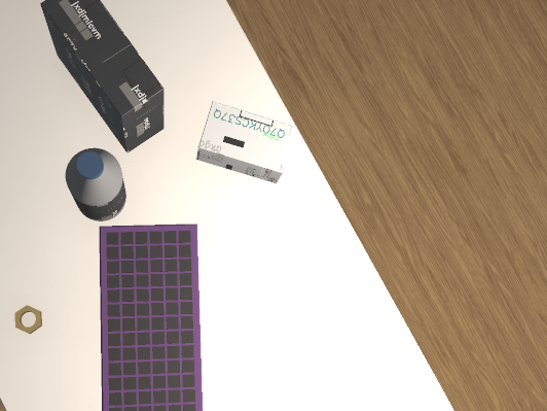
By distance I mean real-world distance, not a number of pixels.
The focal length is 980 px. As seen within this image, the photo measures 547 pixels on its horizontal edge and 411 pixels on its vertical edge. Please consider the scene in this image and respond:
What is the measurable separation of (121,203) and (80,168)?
16.9cm

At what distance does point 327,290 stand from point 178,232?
8.56 inches

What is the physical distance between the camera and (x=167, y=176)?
52.65 inches

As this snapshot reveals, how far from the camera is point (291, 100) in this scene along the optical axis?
6.991 feet

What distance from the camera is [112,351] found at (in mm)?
1273

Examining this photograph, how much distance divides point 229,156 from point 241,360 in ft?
0.891

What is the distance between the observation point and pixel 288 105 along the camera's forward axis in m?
2.128

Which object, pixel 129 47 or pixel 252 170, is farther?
pixel 252 170

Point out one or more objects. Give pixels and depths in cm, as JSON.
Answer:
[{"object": "box", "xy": [245, 142], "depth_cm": 128.2}, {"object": "nut", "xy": [22, 313], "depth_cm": 126.9}, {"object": "keyboard", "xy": [151, 354], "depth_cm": 128.1}]

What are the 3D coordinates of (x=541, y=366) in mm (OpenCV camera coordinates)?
(572, 343, 2092)

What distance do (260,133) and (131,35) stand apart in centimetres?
24.2

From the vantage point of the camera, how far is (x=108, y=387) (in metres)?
1.267

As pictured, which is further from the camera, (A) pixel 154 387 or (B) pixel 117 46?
(A) pixel 154 387

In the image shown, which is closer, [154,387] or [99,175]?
[99,175]

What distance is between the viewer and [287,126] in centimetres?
129.2

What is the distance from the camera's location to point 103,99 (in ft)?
3.931

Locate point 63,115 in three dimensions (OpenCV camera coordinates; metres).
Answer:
(-0.285, -0.121, 1.336)

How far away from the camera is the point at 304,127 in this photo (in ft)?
6.969
